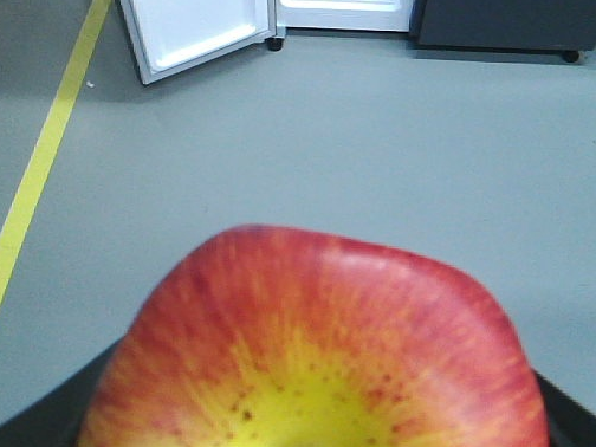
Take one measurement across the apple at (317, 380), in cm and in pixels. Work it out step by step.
Actual span ≈ 6.6 cm
Edge pixels: (101, 380), (535, 380)
Apparent span = 535 - 101 = 434 px
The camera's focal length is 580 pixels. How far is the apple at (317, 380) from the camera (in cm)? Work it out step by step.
Depth = focal length × actual span / apparent span = 580 × 6.6 / 434 = 8.8 cm
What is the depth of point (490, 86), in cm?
155.1
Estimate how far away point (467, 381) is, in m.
0.09
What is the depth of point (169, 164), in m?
1.38
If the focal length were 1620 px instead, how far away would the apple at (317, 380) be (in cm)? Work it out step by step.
Depth = focal length × actual span / apparent span = 1620 × 6.6 / 434 = 24.6 cm
